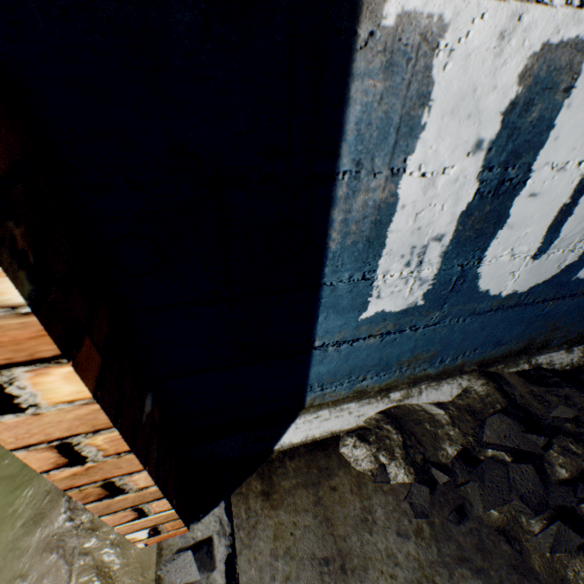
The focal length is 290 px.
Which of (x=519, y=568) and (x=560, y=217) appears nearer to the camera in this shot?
(x=560, y=217)

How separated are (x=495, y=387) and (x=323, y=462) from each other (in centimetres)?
104

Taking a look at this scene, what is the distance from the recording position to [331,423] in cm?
145

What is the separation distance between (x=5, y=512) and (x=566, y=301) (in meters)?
2.82

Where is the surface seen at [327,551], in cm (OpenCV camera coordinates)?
(14, 101, 113)

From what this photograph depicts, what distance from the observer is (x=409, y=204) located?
823 millimetres

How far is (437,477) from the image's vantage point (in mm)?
1333

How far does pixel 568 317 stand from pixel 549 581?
3.91ft

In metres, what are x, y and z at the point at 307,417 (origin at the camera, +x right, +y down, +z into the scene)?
(0.07, 0.61, 1.42)

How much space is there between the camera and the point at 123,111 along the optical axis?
52 cm

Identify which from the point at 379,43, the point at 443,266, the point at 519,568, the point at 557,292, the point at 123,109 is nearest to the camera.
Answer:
the point at 123,109

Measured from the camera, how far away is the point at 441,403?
1.59 meters

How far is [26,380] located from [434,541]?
150 centimetres

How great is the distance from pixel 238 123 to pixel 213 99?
6cm

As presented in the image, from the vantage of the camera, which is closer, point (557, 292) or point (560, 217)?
point (560, 217)

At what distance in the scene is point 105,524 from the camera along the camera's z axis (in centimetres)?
115

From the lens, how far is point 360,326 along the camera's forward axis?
1119 millimetres

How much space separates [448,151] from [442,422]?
4.31 ft

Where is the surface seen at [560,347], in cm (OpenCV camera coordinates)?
(164, 34, 178)

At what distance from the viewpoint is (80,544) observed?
1.10 m

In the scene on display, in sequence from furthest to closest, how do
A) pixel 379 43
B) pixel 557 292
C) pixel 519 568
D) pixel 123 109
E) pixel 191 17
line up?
pixel 557 292, pixel 519 568, pixel 379 43, pixel 123 109, pixel 191 17

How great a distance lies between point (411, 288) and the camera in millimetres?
1061

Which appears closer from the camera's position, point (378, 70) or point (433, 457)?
point (378, 70)
